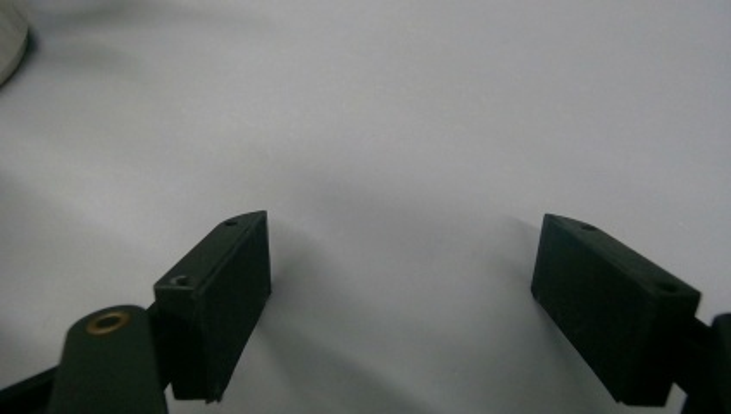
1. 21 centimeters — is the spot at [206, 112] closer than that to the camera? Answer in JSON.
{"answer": true}
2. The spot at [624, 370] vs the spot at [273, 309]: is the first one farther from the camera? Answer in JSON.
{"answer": false}
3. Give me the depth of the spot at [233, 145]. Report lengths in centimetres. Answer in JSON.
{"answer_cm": 12.8}
